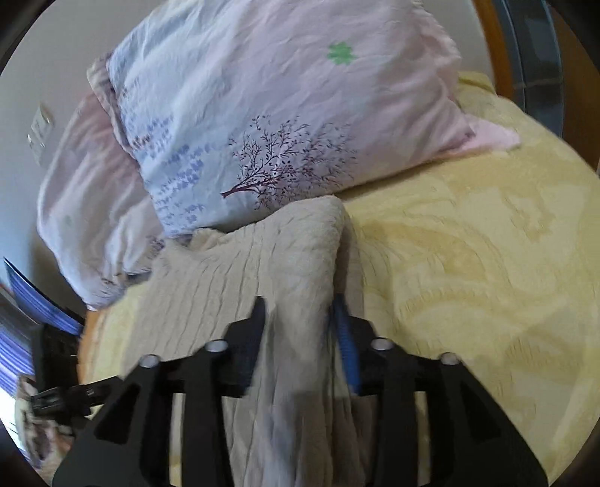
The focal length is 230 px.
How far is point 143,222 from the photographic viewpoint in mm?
312

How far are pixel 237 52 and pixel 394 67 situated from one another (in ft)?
0.454

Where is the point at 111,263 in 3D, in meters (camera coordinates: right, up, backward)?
(-0.372, -0.040, -0.345)

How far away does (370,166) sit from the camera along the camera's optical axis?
19.7cm

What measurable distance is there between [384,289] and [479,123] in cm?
24.4

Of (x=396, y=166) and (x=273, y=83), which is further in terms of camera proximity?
(x=396, y=166)

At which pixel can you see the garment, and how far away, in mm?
[300, 270], 117 mm

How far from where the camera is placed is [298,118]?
0.571 feet

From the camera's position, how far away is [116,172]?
271mm

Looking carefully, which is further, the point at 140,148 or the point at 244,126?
the point at 140,148

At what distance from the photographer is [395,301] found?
14.6 centimetres

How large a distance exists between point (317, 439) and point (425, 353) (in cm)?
8.4

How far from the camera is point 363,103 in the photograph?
16.0cm

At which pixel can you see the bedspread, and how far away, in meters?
[469,244], 0.138 meters

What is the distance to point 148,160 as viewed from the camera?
9.46 inches

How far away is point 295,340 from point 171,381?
56 millimetres

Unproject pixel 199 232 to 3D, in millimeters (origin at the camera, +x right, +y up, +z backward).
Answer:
(-120, 13, -259)

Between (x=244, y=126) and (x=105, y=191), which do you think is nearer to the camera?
(x=244, y=126)

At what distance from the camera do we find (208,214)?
248mm
